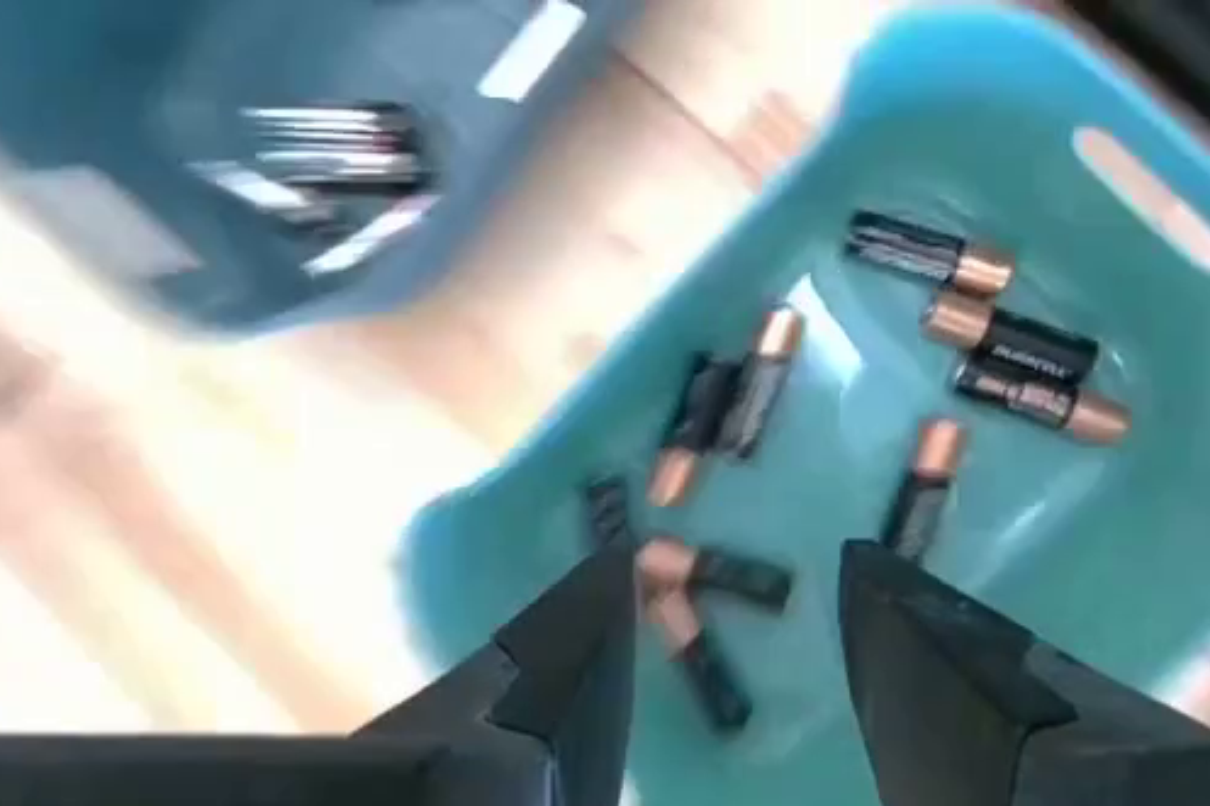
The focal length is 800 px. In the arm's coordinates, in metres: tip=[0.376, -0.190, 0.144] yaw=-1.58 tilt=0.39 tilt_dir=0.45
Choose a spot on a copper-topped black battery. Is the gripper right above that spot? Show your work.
Copper-topped black battery: pixel (707, 393)
Going straight down, the gripper lands at: (768, 501)
Gap right in the image ≈ -0.017 m
Gap up in the image ≈ 0.034 m
Image right, in the arm's axes = (cos(yaw), sin(yaw)) = (cos(-1.58), sin(-1.58)) = (-0.009, -1.000)
Image up, in the arm's axes = (-sin(yaw), cos(yaw)) = (1.000, -0.009)
Move = gap right × image right + gap up × image up = -0.017 × (-0.009, -1.000) + 0.034 × (1.000, -0.009) = (0.034, 0.017) m
Goal = tip + move = (0.376, -0.190) + (0.034, 0.017) = (0.410, -0.173) m
Distance to move = √(0.034² + 0.017²) = 0.038 m
Lined up (within 0.02 m)? 0.038 ≥ 0.02, so no
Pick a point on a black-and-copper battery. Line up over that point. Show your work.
Black-and-copper battery: pixel (906, 247)
Going straight down, the gripper lands at: (768, 501)
Gap right in the image ≈ 0.039 m
Gap up in the image ≈ 0.074 m
Image right, in the arm's axes = (cos(yaw), sin(yaw)) = (cos(-1.58), sin(-1.58)) = (-0.009, -1.000)
Image up, in the arm's axes = (-sin(yaw), cos(yaw)) = (1.000, -0.009)
Move = gap right × image right + gap up × image up = 0.039 × (-0.009, -1.000) + 0.074 × (1.000, -0.009) = (0.074, -0.040) m
Goal = tip + move = (0.376, -0.190) + (0.074, -0.040) = (0.450, -0.230) m
Distance to move = √(0.074² + (-0.040)²) = 0.084 m
Lined up already (within 0.02 m)? 0.084 ≥ 0.02, so no
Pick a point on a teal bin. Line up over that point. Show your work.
Teal bin: pixel (1135, 544)
Going straight down, the gripper lands at: (768, 501)
Gap right in the image ≈ 0.096 m
Gap up in the image ≈ -0.007 m
Image right, in the arm's axes = (cos(yaw), sin(yaw)) = (cos(-1.58), sin(-1.58)) = (-0.009, -1.000)
Image up, in the arm's axes = (-sin(yaw), cos(yaw)) = (1.000, -0.009)
Move = gap right × image right + gap up × image up = 0.096 × (-0.009, -1.000) + (-0.007) × (1.000, -0.009) = (-0.008, -0.096) m
Goal = tip + move = (0.376, -0.190) + (-0.008, -0.096) = (0.368, -0.286) m
Distance to move = √((-0.008)² + (-0.096)²) = 0.096 m
Lined up already (within 0.02 m)? 0.096 ≥ 0.02, so no
